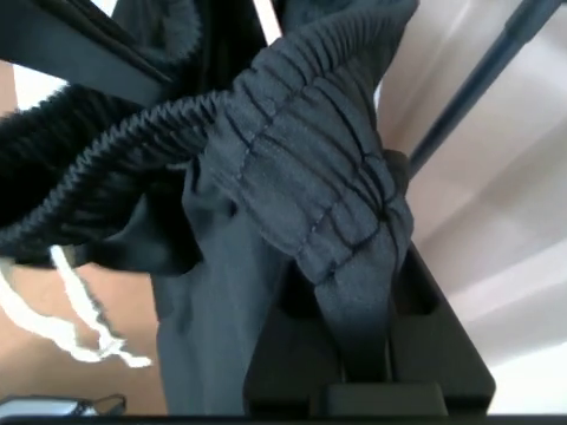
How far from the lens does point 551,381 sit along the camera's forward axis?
75.7 centimetres

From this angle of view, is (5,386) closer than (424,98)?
No

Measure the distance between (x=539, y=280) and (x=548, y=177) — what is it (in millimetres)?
209

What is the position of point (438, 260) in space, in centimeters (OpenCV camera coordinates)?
(35.1, 10.9, 83.9)

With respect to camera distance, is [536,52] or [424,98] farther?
[424,98]

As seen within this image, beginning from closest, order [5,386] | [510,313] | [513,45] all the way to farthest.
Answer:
1. [513,45]
2. [510,313]
3. [5,386]

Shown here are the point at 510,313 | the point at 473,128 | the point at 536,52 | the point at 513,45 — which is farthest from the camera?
the point at 510,313

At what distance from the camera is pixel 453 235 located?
0.77m

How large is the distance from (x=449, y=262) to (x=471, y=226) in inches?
5.02

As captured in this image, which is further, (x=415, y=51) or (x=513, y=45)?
(x=415, y=51)

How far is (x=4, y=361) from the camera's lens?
1038 millimetres

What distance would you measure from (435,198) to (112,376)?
38.32 inches

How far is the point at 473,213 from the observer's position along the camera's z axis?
0.70 meters

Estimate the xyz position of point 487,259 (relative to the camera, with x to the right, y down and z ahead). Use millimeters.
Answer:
(393, 91, 706)

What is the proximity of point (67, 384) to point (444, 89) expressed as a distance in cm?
115.4

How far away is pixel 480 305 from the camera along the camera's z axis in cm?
79.3

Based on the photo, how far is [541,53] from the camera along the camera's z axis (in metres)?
0.44

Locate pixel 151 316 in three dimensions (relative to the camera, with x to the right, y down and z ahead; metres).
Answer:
(-0.404, 0.321, 1.192)

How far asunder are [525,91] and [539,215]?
204 mm

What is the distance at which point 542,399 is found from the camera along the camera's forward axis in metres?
0.81

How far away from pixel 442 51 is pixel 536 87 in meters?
0.17

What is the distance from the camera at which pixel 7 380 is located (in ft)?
3.34

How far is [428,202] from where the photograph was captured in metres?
0.77
